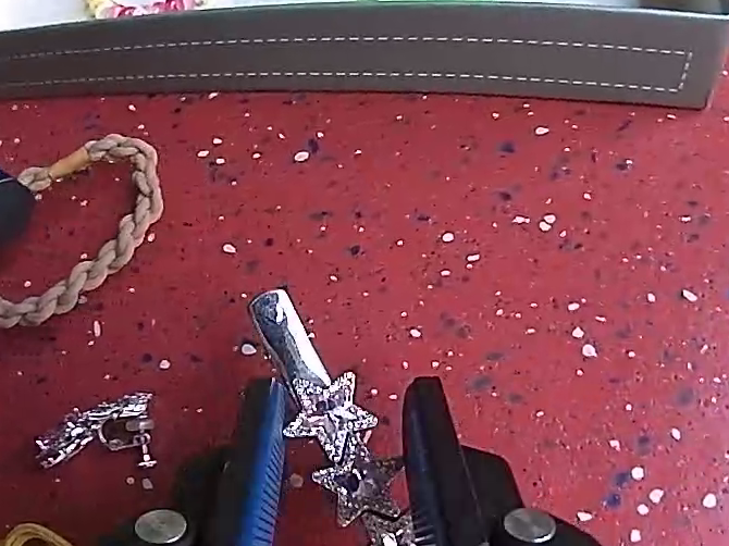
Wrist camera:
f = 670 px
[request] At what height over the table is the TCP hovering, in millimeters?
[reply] 21
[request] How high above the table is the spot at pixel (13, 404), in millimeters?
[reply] 0
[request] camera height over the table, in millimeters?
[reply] 149
